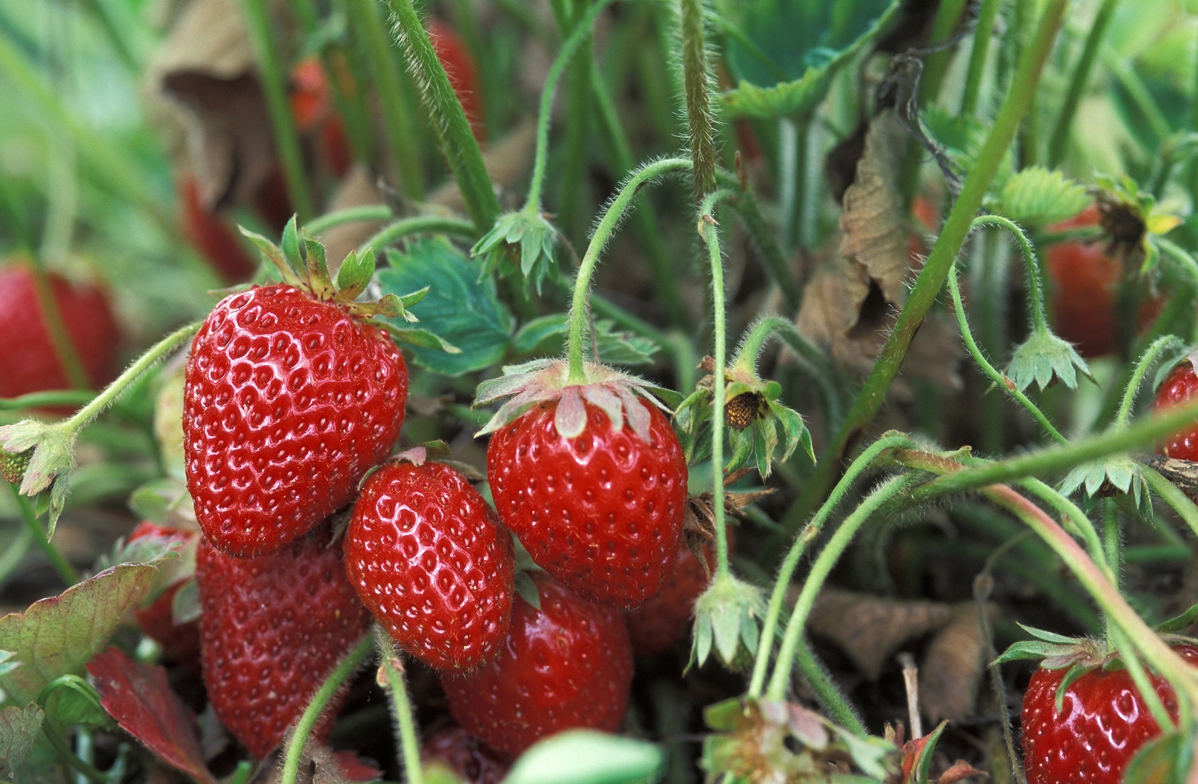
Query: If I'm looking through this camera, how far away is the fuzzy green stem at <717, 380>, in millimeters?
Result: About 170mm.
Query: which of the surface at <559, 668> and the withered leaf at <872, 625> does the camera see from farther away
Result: The withered leaf at <872, 625>.
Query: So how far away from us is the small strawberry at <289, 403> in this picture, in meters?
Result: About 0.184m.
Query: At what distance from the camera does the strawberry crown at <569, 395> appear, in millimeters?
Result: About 177mm.
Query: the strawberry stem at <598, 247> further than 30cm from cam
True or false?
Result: False.
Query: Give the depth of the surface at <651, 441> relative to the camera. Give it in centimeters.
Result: About 17.6cm.
